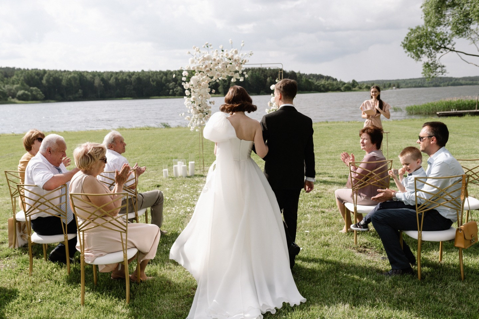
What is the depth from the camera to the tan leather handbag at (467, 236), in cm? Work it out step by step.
Opposite edges: (466, 223), (465, 248)
Physical span parallel to the image plane ≈ 26.8 cm
Apparent span = √((466 - 465)² + (248 - 223)²) = 25 px
Focal length ≈ 360 px
Depth = focal length × physical span / apparent span = 360 × 26.8 / 25 = 385.9 cm
